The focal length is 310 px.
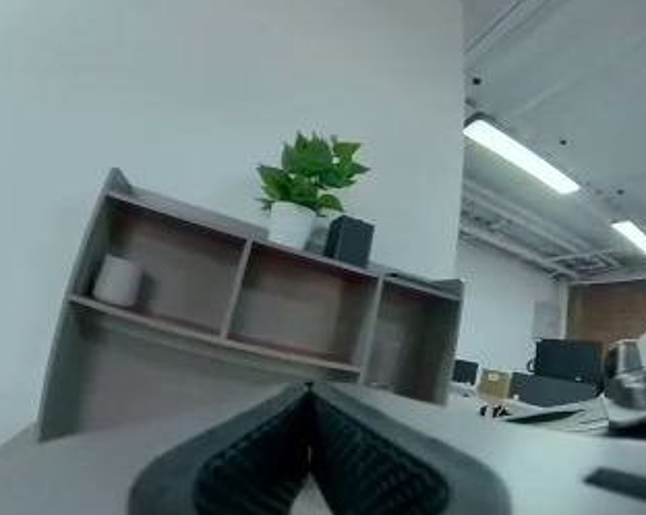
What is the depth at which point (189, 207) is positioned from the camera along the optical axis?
0.697 m

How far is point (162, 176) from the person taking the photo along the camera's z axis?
2.260 ft

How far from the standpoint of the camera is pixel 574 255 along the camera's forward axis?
12.685 ft

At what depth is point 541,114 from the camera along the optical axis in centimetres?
195.5

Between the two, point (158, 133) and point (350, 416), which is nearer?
point (350, 416)

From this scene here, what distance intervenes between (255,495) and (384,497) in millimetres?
37

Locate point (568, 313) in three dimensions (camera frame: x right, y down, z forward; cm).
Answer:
(424.2, 102.7, 466.0)

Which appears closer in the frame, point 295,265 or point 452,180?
point 295,265

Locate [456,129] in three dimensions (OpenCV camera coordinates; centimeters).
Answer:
(49.4, -46.3, 104.1)

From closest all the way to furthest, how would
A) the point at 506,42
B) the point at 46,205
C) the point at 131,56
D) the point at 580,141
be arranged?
the point at 46,205 → the point at 131,56 → the point at 506,42 → the point at 580,141

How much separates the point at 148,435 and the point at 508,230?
464.8 centimetres

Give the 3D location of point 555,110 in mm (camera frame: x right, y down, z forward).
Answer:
(1734, -1047, 1863)

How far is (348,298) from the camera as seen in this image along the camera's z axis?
816 millimetres

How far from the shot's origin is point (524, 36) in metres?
1.393

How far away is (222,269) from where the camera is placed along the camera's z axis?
721 mm

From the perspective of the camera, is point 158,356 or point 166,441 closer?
point 166,441

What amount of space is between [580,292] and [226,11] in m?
6.181

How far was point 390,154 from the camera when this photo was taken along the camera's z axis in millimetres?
918

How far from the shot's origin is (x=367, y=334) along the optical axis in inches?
27.07

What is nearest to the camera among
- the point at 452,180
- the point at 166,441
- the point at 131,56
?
the point at 166,441

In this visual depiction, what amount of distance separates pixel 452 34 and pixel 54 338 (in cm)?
170.5

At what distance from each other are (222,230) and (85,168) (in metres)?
0.410

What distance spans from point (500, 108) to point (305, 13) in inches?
71.82
